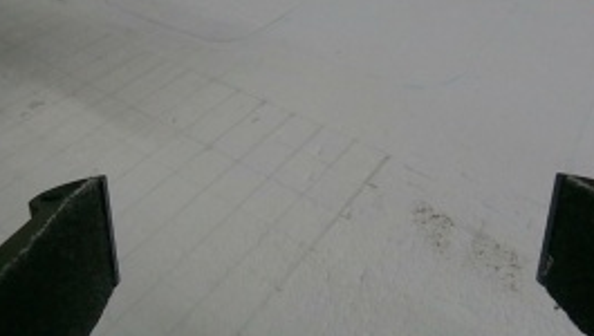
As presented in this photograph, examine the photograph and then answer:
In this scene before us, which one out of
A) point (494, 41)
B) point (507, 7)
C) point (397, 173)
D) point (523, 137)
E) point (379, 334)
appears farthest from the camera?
point (507, 7)

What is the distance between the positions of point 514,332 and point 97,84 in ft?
0.832

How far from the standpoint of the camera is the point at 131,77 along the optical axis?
0.296 metres

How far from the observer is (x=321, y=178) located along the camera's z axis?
0.770 ft

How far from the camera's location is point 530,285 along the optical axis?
193 millimetres

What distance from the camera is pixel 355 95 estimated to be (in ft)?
0.935

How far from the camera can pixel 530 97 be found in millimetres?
287

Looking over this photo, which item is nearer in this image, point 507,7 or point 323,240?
point 323,240

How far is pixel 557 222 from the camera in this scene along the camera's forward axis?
0.096 metres

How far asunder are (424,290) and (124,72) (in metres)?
0.219

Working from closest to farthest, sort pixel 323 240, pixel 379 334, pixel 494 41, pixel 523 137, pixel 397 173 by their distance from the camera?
pixel 379 334 → pixel 323 240 → pixel 397 173 → pixel 523 137 → pixel 494 41

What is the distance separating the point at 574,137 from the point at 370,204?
0.405ft

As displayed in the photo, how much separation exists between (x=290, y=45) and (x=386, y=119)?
95mm

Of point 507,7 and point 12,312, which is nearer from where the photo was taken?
point 12,312

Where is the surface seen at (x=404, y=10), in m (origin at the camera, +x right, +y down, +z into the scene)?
(0.079, -0.117, 0.367)

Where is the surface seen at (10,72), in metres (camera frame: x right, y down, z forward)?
(-0.180, -0.060, 0.298)

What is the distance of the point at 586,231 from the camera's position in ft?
0.288

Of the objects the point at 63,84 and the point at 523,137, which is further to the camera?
the point at 63,84

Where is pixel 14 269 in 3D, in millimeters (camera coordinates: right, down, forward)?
(-38, 14, 64)

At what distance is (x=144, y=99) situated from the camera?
27.9cm

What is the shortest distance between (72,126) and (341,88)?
153mm

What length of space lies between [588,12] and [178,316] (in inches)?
14.30

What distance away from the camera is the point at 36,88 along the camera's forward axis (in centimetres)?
28.6
